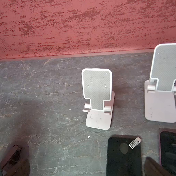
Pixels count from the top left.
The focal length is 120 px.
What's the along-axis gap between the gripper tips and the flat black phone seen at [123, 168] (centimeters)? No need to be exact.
10 centimeters
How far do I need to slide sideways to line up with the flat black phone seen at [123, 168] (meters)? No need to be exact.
0.08 meters right
